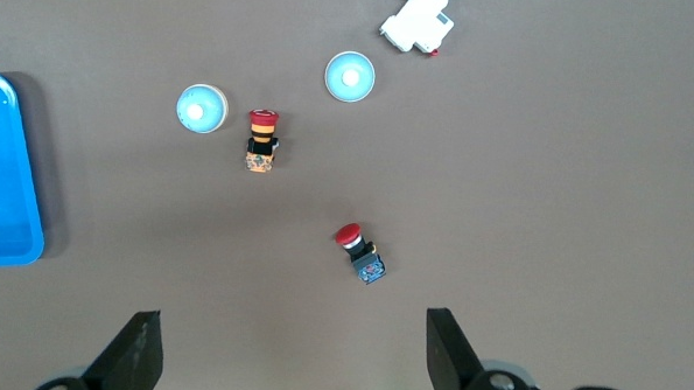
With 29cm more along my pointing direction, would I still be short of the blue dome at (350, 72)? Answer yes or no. yes
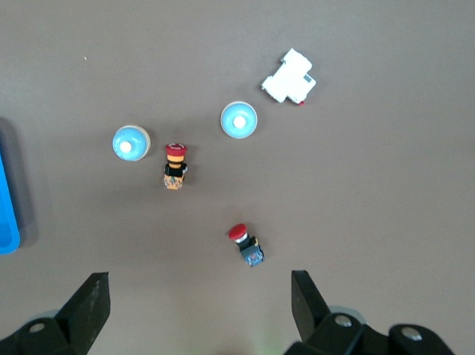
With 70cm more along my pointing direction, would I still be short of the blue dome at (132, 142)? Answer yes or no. no
